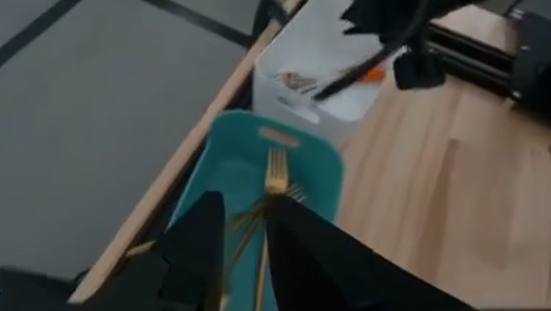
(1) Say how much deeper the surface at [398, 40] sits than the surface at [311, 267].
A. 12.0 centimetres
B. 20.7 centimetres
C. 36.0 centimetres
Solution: C
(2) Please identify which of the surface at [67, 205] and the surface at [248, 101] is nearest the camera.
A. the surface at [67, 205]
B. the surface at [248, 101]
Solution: B
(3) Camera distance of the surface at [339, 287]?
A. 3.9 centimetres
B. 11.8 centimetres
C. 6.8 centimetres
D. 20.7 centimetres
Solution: C
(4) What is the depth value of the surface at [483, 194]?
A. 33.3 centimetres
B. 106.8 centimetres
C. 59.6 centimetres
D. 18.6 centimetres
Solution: C
